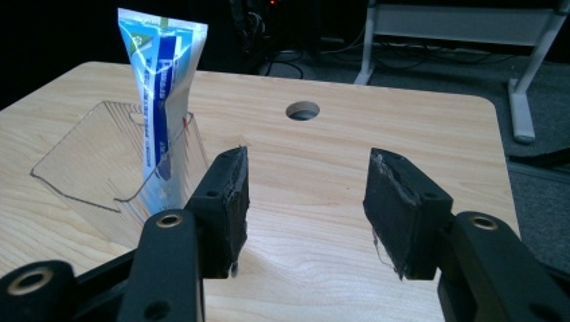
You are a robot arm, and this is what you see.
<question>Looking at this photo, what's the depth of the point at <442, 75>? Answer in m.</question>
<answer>Maybe 1.566 m.</answer>
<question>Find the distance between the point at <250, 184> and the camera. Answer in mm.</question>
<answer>Roughly 336 mm.</answer>
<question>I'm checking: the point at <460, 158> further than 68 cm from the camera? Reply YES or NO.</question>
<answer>NO</answer>
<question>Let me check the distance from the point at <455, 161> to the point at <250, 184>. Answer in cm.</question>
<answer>Straight line: 23.2 cm.</answer>
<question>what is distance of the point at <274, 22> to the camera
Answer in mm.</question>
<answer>I'd estimate 1783 mm.</answer>
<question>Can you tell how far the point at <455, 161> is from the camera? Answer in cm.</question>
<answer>Roughly 32.6 cm.</answer>
